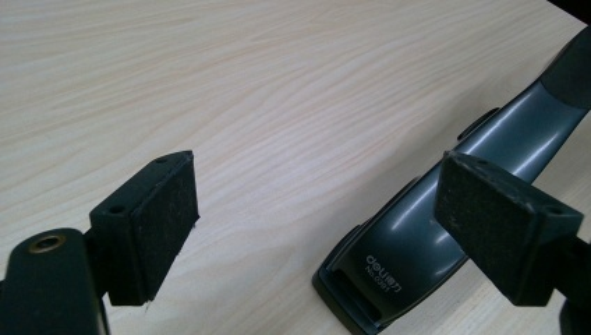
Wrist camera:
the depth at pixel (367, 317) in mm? 162 millimetres
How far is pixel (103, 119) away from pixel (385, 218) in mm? 214 millimetres
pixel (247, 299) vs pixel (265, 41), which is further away pixel (265, 41)
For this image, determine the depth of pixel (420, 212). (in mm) 151 millimetres
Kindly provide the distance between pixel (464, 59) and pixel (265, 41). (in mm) 215 millimetres
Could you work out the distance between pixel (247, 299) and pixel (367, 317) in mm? 68 millimetres
